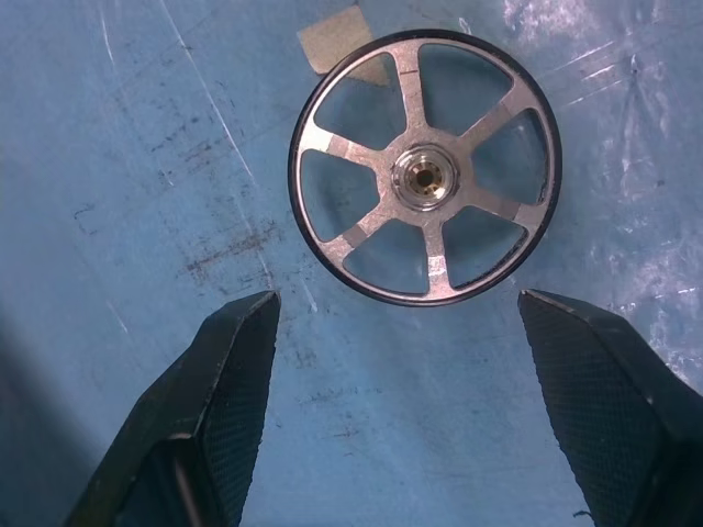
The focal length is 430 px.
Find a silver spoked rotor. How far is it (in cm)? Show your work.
Pixel: (425, 178)
Edges: (425, 31), (425, 304)
Apparent span = 304 - 31 = 273 px
Physical span ≈ 8.5 cm
Depth = focal length * physical span / apparent span = 430 * 8.5 / 273 = 13.4 cm
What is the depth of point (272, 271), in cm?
19.8
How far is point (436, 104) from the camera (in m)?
0.14
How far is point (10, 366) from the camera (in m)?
0.31
